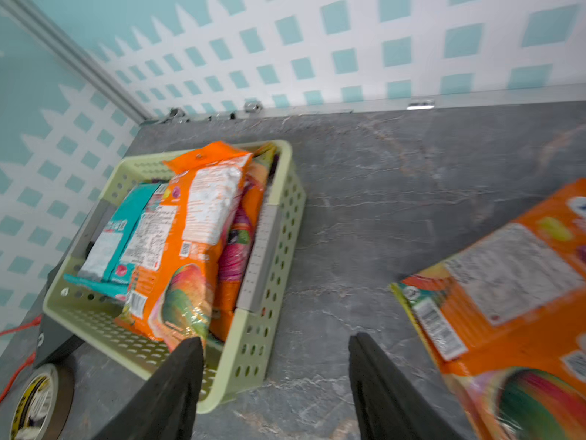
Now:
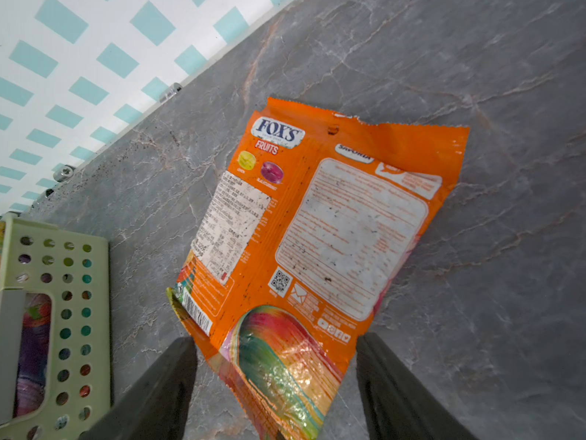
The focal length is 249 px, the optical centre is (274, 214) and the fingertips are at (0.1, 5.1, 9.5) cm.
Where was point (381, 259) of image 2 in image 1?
out of view
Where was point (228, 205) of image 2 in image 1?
[517, 257]
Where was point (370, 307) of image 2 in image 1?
out of view
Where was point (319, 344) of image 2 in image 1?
out of view
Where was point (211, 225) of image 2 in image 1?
[484, 262]
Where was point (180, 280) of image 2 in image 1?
[415, 285]
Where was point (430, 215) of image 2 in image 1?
out of view
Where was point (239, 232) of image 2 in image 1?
[529, 290]
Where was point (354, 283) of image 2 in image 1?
out of view
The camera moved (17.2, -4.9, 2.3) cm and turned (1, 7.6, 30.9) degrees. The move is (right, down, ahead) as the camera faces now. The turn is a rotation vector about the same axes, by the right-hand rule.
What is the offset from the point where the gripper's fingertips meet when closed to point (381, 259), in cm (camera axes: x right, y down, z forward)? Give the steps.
Match in image 1: out of view, so can't triangulate
Depth ≈ 12.0 cm
Right of the camera ≈ 5.1 cm
Down from the camera ≈ 2.0 cm
Offset = (right, down, depth) − fingertips = (5.1, 2.0, 12.0) − (0.1, 5.1, 9.5) = (5.0, -3.1, 2.5) cm
Between the fingers? no
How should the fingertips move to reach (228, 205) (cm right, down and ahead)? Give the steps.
Match in image 1: (517, 257)
Lens distortion: small
Without the rotation = (517, 257) rotated by (-1, -7.6, -30.9) degrees = (451, 148)
Shift in x = 451 − 228 = 223 px
Pixels from centre = 451 − 274 = 177 px
Depth = (focal length × move right − pixels from centre × move ahead) ÷ shift = (249 × 17.2 − 177 × 2.3) ÷ 223 = (4282.8 − 407.1) ÷ 223 = 3875.7 ÷ 223 = 17.4 cm
Right of the camera = (x − centre x) × depth ÷ focal length = (228 − 274) × 17.4 ÷ 249 = -3.2 cm
Down from the camera = (y − centre y) × depth ÷ focal length = (205 − 214) × 17.4 ÷ 249 = -0.6 cm
Offset = (right, down, depth) − fingertips = (-3.2, -0.6, 17.4) − (0.1, 5.1, 9.5) = (-3.3, -5.7, 7.9) cm
Between the fingers? no
